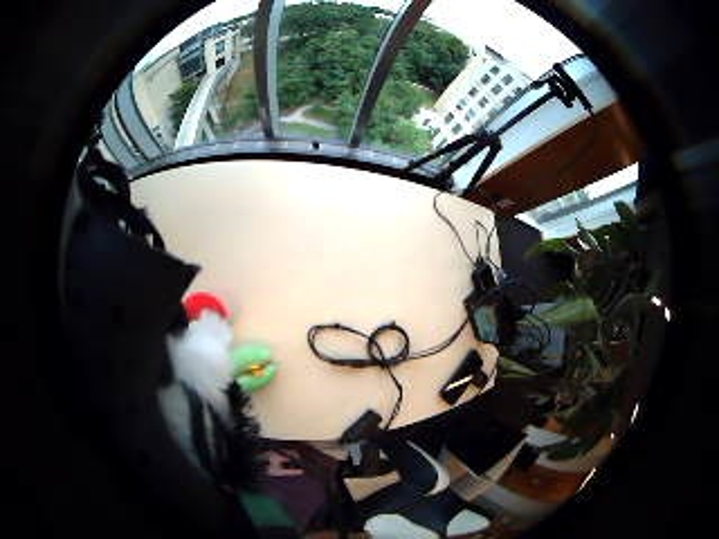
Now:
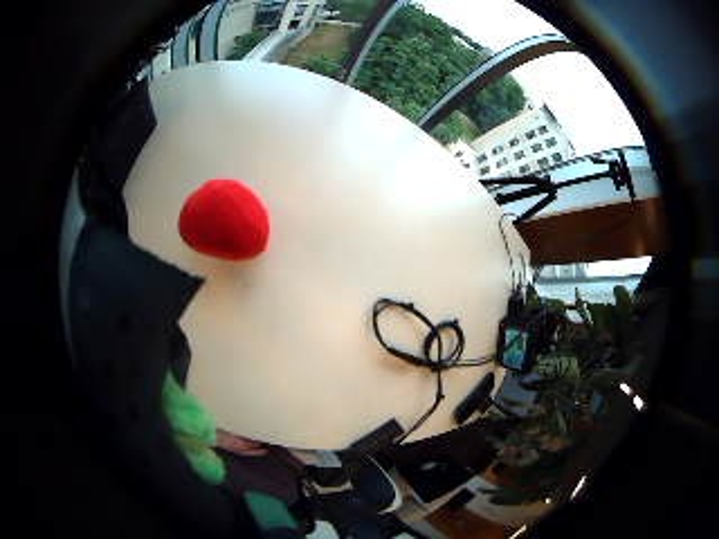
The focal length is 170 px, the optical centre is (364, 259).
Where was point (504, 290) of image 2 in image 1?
[461, 269]
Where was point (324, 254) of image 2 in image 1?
[266, 310]
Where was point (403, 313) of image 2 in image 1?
[337, 331]
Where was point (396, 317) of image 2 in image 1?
[333, 336]
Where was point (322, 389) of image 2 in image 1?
[298, 393]
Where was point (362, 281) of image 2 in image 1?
[296, 319]
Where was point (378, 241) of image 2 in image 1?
[298, 287]
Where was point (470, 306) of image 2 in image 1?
[412, 303]
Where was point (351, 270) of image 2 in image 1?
[286, 314]
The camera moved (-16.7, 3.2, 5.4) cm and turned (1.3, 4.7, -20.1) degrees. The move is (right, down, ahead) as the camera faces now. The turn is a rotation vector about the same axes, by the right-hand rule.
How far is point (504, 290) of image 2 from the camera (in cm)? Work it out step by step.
In image 1: (461, 269)
Lens distortion: too large to triangulate
Depth by eye: about 34.3 cm
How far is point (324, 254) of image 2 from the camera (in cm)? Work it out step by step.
In image 1: (266, 310)
Lens distortion: too large to triangulate
Depth by eye: about 19.1 cm
